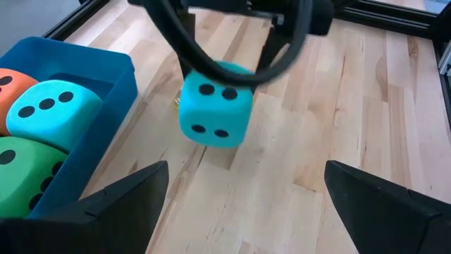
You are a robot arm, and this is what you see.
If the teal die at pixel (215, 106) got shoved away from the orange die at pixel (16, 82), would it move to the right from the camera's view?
Yes.

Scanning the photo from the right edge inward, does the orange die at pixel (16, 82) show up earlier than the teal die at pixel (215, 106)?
No.

